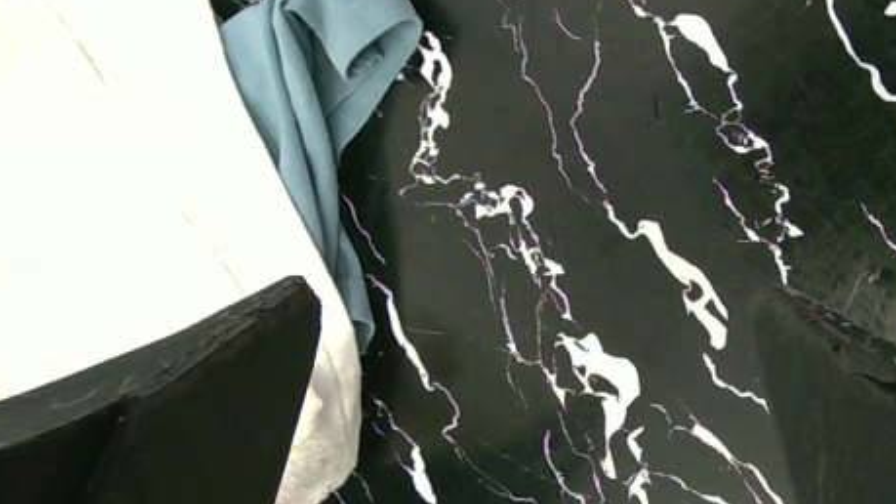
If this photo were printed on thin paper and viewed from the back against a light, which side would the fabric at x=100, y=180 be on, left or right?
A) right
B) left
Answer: A) right
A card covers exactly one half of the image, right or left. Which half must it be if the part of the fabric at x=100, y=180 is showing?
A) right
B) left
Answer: A) right
